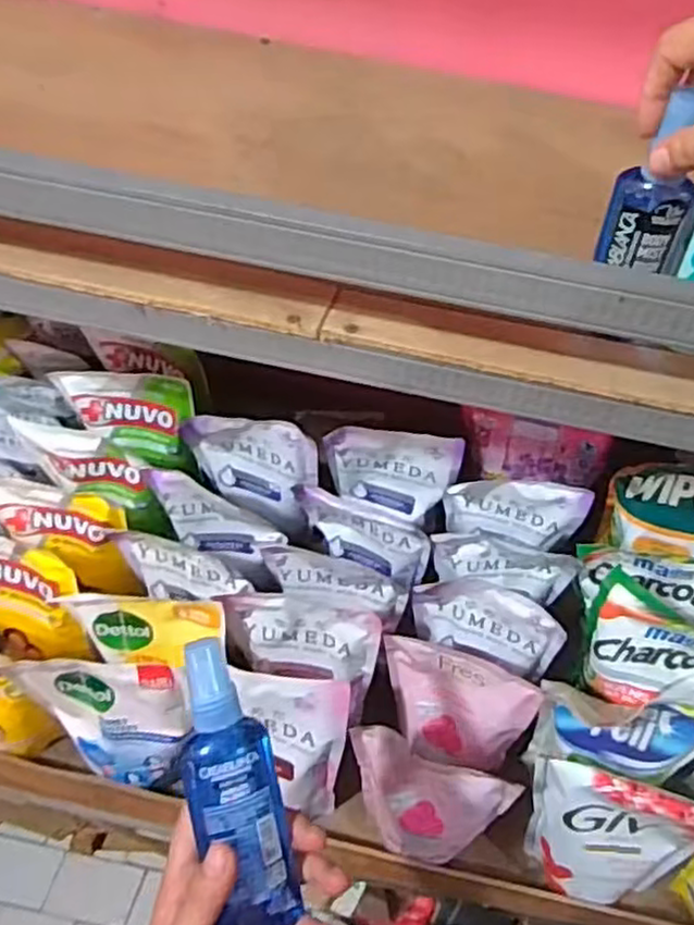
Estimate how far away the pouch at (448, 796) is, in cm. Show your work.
Edges: (351, 730), (516, 801)
Physical span ≈ 14.2 cm
Apparent span = √((516 − 351)² + (801 − 730)²) = 180 px
Focal length ≈ 760 px
Distance = focal length × physical span / apparent span = 760 × 14.2 / 180 = 60.0 cm
